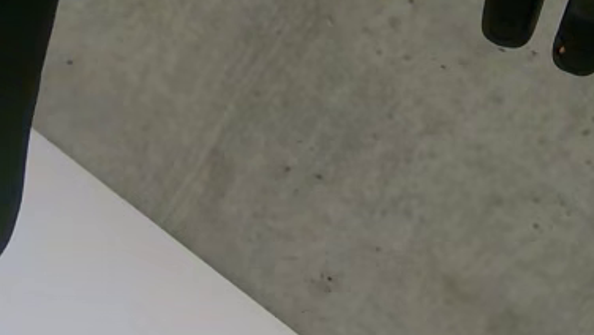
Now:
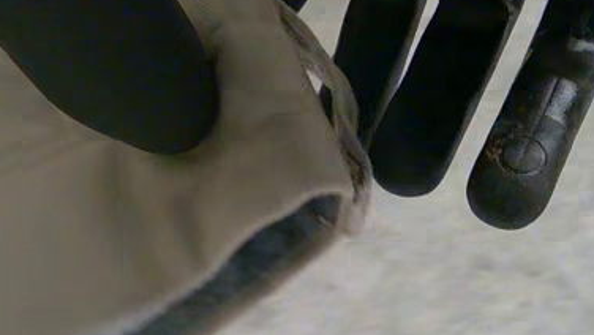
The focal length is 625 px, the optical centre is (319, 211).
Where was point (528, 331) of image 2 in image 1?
[544, 246]
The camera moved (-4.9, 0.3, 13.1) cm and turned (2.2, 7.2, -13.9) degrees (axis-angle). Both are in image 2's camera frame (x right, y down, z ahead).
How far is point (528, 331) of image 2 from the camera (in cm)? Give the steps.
Match in image 1: (544, 246)
Lens distortion: small
Corrected for the turn = (544, 246) rotated by (-2.2, -7.2, 13.9) degrees = (443, 310)
Shift in x = 443 - 528 = -85 px
Pixels from centre = 443 - 319 = 124 px
Depth = (focal length * move right - pixels from centre * move ahead) / shift = (625 * (-4.9) - 124 * 13.1) / (-85) = (-3062.5 - 1624.4) / (-85) = -4686.9 / (-85) = 55.1 cm
